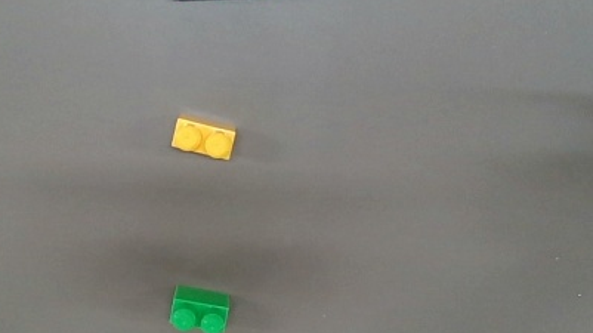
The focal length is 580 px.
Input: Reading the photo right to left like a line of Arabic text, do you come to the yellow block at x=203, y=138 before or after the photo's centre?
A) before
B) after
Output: B) after
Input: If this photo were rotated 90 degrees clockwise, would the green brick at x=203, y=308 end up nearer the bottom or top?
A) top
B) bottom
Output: A) top
